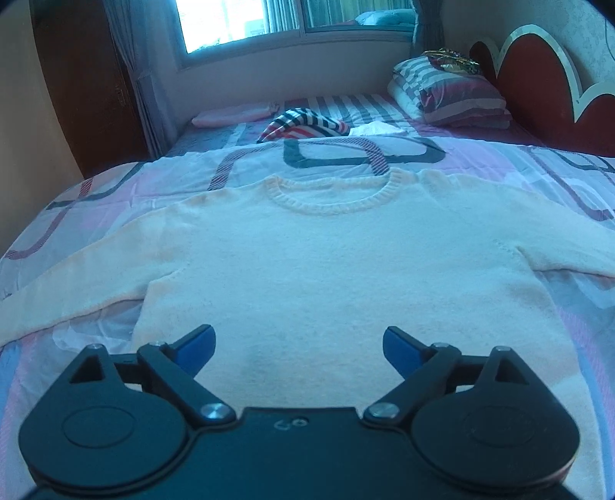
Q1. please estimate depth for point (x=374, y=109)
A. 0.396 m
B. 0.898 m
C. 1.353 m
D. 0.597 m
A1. C

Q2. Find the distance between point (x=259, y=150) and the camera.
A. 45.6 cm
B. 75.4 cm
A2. A

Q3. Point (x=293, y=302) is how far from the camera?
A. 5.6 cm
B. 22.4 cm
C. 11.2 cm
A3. B

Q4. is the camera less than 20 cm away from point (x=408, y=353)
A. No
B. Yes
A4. B

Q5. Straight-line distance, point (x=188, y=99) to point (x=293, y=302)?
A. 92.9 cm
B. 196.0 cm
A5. B

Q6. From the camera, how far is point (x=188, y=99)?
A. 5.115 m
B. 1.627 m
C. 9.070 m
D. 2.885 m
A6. B

